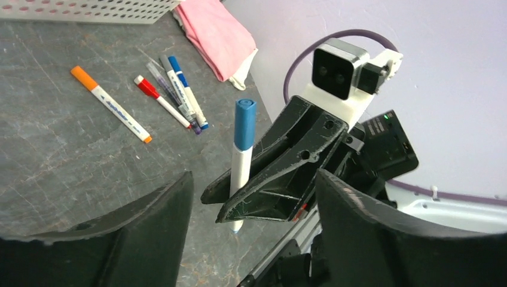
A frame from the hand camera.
If a tag for the gripper must sit beside it facing the orange-capped pen located at 110,104, should it go on the gripper's left or right side?
1) left 2) right
=> 1
Suppose the blue-capped pen located at 189,94 gets towed away from the orange-capped pen located at 110,104. Which side of the blue-capped pen located at 189,94 is at the back, left or right?
1) right 2) left
=> 2
